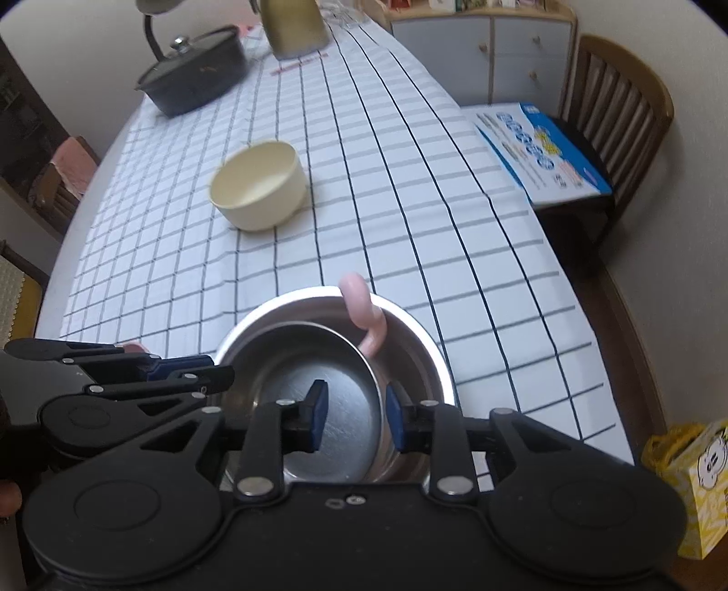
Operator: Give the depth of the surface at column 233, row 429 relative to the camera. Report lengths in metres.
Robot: about 0.084 metres
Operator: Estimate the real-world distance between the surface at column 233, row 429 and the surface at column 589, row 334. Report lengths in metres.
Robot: about 0.297 metres
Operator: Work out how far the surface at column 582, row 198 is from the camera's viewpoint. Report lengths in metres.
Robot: about 0.665 metres
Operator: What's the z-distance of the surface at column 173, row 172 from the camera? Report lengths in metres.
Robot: about 0.499 metres
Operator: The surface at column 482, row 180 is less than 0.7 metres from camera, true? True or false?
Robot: true
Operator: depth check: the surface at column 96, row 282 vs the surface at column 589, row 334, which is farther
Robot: the surface at column 96, row 282
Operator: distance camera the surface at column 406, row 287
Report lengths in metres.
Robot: about 0.312 metres
